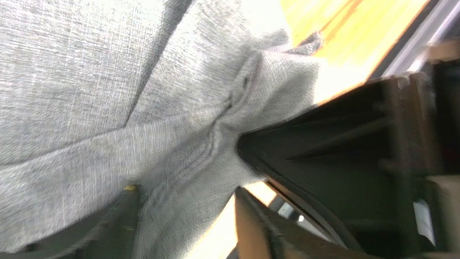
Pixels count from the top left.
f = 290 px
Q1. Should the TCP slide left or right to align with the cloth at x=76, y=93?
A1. left

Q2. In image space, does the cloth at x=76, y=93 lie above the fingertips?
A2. yes

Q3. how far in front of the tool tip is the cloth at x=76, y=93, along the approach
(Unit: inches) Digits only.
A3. 0.8

